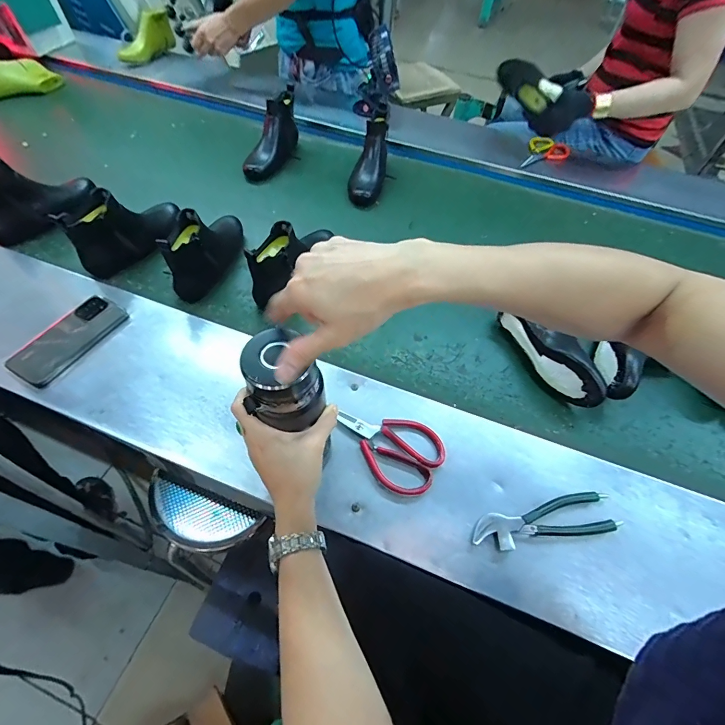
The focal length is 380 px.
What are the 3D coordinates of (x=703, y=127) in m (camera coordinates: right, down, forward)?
(1.574, -1.082, 1.733)

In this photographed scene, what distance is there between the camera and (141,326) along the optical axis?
635 mm

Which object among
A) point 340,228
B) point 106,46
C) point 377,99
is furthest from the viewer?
point 106,46

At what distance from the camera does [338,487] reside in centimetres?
51.1

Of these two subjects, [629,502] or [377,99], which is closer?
[629,502]

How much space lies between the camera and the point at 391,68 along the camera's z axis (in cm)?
100.8

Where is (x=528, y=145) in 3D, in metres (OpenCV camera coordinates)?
(0.468, -0.613, 1.059)

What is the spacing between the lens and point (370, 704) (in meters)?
0.273

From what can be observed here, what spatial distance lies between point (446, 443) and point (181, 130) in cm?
114.8

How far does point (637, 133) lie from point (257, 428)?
4.247 feet

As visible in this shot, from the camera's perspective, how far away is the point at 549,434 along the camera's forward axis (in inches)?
22.93

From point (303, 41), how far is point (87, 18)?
4.668 ft

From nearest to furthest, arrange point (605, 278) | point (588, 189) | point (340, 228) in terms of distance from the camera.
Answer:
point (605, 278), point (340, 228), point (588, 189)

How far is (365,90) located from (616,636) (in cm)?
132.2

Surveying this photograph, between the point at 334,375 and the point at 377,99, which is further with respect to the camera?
the point at 377,99

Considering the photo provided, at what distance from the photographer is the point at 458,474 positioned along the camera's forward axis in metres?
0.515

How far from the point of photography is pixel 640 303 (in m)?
0.281

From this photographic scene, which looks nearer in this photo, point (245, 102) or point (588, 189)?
point (588, 189)

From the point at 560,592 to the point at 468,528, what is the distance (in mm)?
122

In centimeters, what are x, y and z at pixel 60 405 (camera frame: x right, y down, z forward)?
(-43.5, 6.3, 54.1)

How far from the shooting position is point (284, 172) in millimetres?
1012

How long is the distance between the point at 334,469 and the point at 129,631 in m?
0.990

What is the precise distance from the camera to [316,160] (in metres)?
1.041
